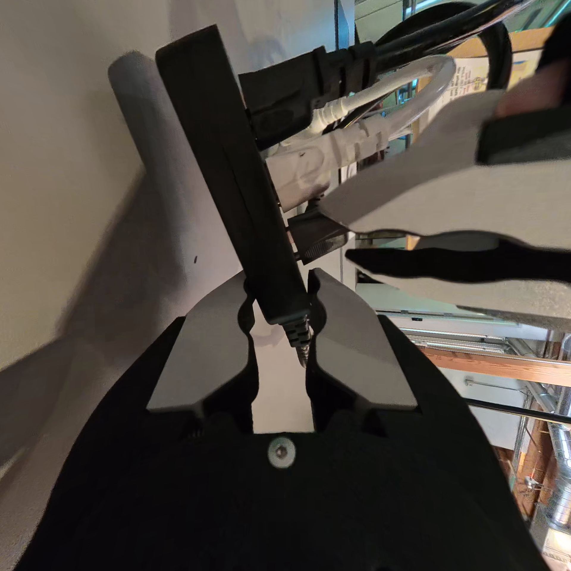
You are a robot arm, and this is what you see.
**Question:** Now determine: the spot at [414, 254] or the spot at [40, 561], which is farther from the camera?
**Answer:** The spot at [414, 254] lies farther out.

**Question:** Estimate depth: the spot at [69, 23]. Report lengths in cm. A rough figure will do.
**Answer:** The spot at [69, 23] sits about 8 centimetres away.

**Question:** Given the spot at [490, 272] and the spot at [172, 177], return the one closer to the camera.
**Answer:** Going with the spot at [490, 272].

